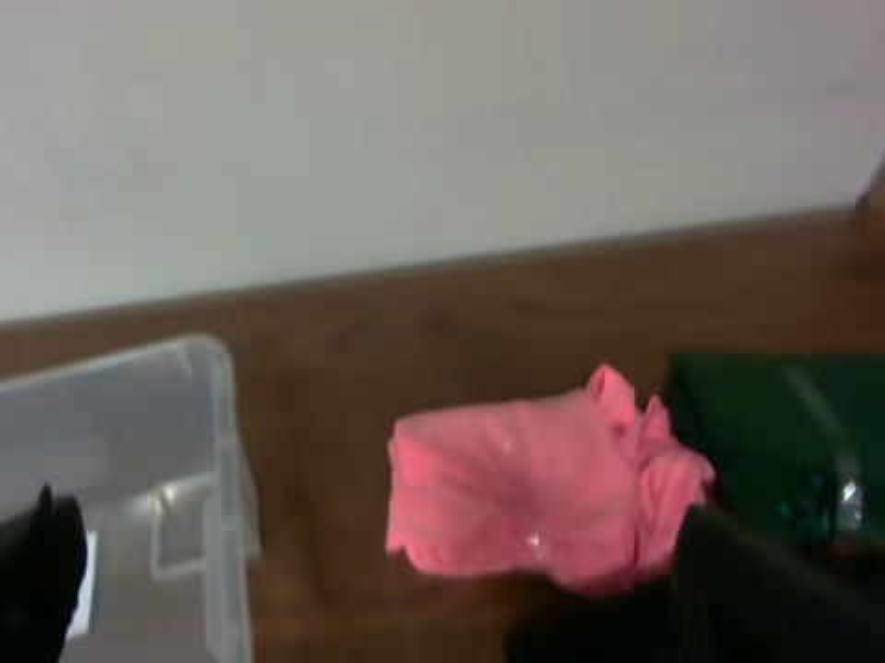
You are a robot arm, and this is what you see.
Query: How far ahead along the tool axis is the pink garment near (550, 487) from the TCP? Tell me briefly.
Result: 9.3 inches more.
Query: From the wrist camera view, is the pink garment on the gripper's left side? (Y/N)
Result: N
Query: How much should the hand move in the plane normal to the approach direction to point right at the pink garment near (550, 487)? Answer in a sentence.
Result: It's 4.3 inches right and 7.1 inches down in the gripper's frame.
